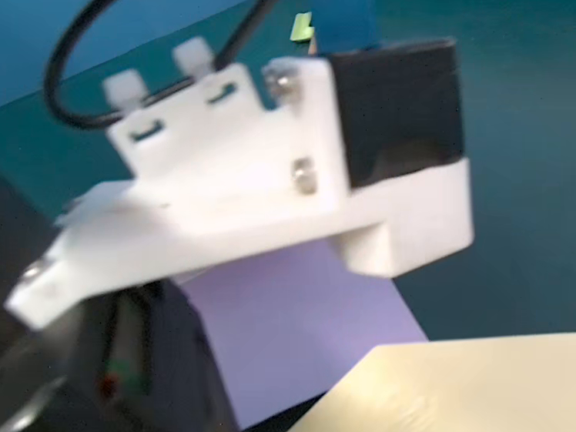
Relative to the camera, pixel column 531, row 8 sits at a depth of 0.496 meters.
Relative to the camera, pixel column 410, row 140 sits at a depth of 0.105 meters.
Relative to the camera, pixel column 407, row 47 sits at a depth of 0.103 meters.
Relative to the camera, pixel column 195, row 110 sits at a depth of 0.105 meters.
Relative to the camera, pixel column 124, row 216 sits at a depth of 0.102 meters.
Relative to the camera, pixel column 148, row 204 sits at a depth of 0.104 meters.
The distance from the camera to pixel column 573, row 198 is 0.257 meters.
